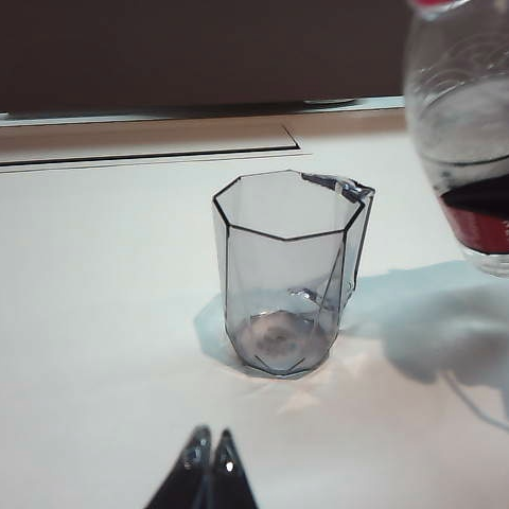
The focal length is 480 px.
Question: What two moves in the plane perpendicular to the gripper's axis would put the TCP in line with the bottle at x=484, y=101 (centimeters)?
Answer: 11.4 to the right, then 3.2 up

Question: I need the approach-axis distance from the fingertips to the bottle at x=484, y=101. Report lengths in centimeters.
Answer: 17.5

